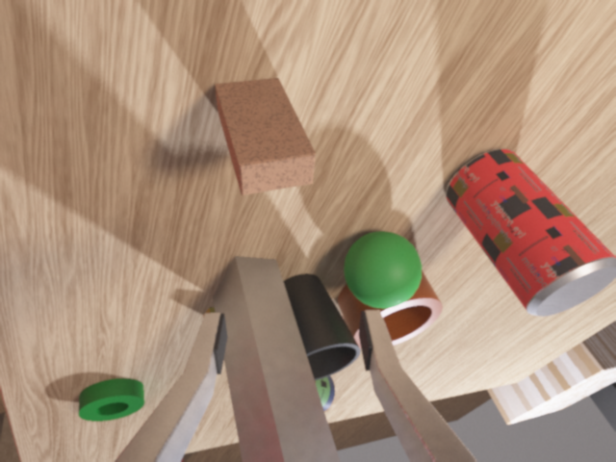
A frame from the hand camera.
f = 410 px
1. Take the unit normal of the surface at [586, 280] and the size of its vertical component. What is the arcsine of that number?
Approx. 90°
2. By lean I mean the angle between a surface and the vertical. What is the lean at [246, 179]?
Approx. 88°
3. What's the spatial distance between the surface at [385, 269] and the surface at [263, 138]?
Approx. 17 centimeters
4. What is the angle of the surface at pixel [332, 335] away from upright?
Approx. 6°
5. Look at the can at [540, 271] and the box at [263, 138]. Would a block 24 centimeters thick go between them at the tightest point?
No
